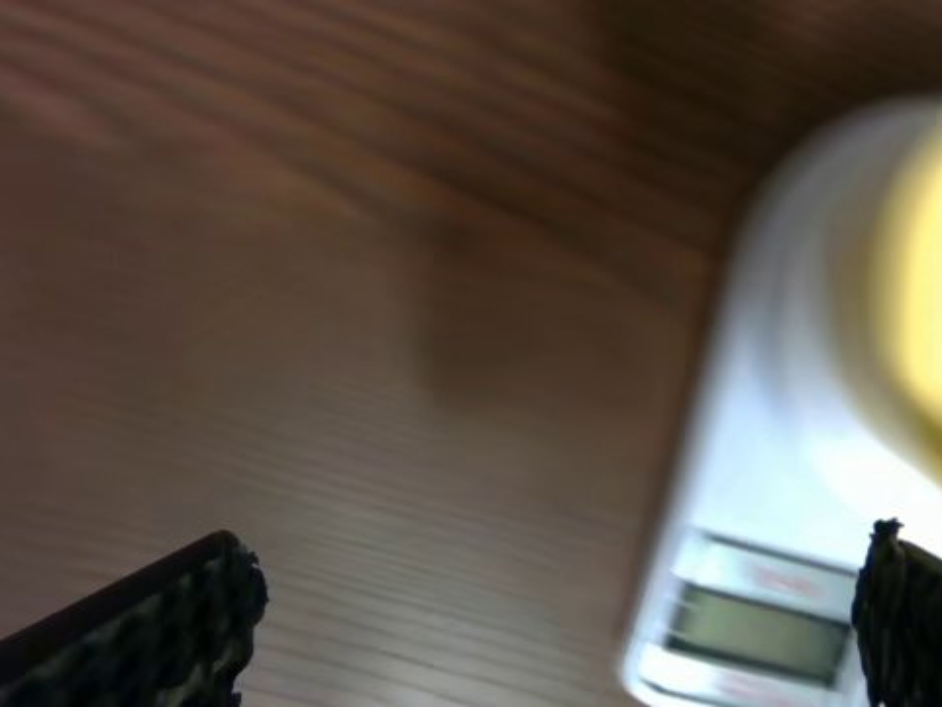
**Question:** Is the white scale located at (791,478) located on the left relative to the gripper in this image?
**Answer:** no

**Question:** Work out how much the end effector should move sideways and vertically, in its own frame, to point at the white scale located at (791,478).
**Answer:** 0.074 meters to the right, 0.053 meters down

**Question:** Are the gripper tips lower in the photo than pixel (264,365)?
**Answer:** yes

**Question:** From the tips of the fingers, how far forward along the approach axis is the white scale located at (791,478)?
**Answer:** 0.095 meters

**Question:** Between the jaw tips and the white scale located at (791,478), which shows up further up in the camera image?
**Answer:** the white scale located at (791,478)

